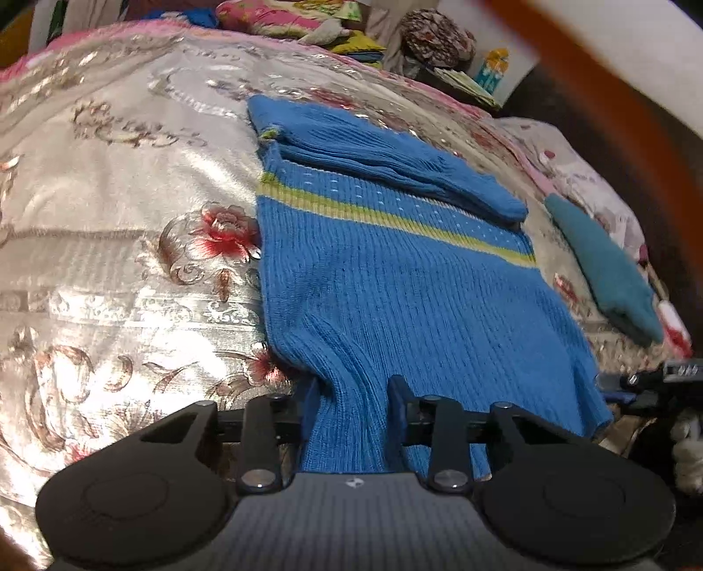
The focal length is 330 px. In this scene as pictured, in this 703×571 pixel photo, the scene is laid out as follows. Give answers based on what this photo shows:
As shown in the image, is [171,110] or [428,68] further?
[428,68]

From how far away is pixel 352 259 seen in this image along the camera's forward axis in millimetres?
219

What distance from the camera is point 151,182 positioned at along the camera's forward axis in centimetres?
19.0

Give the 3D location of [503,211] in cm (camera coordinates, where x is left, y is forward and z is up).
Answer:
(-18.2, 35.8, 11.4)

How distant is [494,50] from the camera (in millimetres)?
1481

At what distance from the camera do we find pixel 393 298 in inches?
8.39

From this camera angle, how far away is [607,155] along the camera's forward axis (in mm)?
928

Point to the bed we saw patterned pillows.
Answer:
[286,17]

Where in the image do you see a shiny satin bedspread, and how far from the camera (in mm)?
[110,229], 158 mm

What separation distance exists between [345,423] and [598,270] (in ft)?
1.726

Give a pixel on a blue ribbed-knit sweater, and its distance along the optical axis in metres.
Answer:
(395, 281), 0.223 metres

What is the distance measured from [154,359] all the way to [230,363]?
0.125 feet

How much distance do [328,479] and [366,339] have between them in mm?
127

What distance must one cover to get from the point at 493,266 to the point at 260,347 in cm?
22.7

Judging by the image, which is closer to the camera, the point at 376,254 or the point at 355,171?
the point at 376,254

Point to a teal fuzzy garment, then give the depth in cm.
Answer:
(602,263), 44.3 cm

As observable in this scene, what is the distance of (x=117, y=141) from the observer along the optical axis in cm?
19.6

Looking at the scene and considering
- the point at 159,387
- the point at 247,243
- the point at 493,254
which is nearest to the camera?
the point at 159,387

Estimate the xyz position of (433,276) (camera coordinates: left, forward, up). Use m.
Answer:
(-0.060, 0.242, 0.022)

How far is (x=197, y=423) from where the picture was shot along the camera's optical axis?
79 mm

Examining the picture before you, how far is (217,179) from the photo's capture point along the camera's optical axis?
0.712 ft
